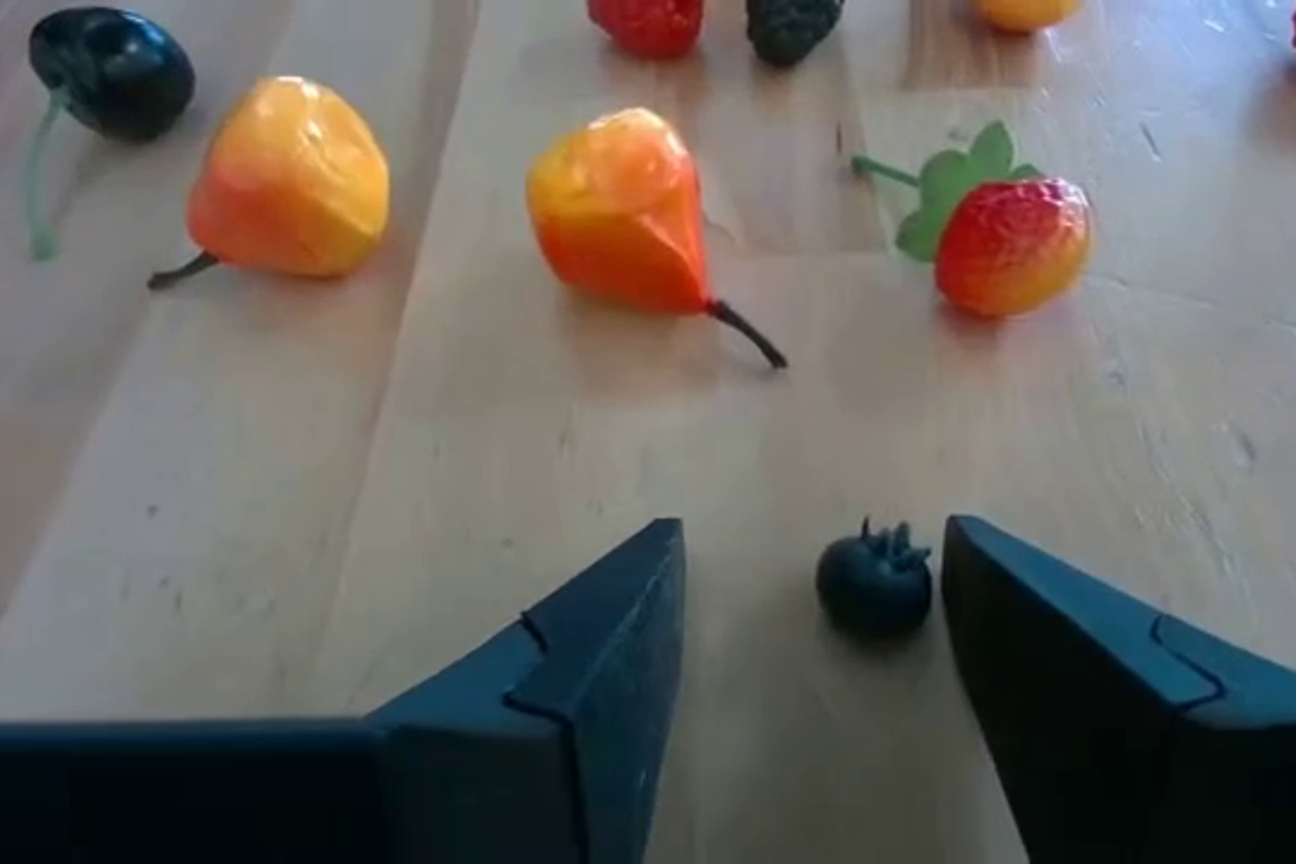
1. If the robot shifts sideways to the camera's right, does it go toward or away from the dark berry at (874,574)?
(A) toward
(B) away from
A
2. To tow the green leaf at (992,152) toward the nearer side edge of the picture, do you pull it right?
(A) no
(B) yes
B
